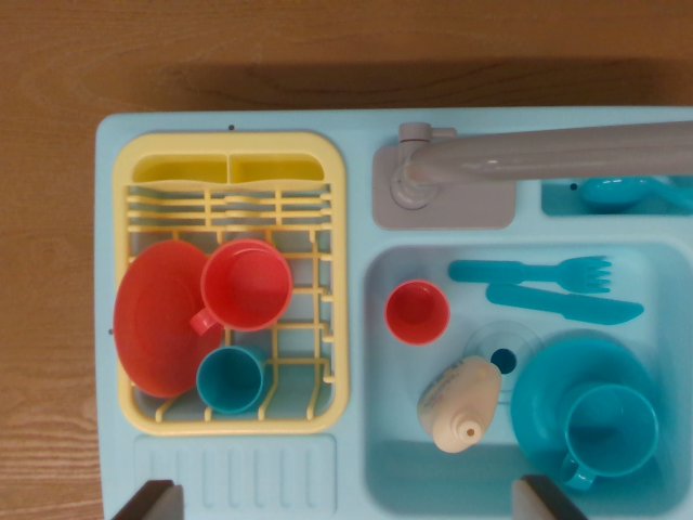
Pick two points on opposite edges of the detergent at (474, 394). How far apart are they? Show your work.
Actual size ≈ 6.1 cm
Edge pixels: (428, 435), (500, 372)
Size in the image = sqrt((500 - 428)^2 + (435 - 372)^2) = 96 px
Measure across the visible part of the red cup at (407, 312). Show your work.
Actual size ≈ 4.3 cm
Edge pixels: (384, 312), (449, 312)
Size in the image = 449 - 384 = 65 px
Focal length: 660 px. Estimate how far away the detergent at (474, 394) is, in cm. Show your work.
Distance = focal length * actual size / size in the image = 660 * 6.1 / 96 = 41.9 cm
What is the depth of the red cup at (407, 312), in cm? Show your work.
Distance = focal length * actual size / size in the image = 660 * 4.3 / 65 = 43.7 cm
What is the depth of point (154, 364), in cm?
40.5
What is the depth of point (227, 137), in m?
0.398
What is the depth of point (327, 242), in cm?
44.2
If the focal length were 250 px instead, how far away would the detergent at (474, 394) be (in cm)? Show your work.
Distance = focal length * actual size / size in the image = 250 * 6.1 / 96 = 15.9 cm
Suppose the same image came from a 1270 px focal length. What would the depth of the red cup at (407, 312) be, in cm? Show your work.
Distance = focal length * actual size / size in the image = 1270 * 4.3 / 65 = 84.0 cm
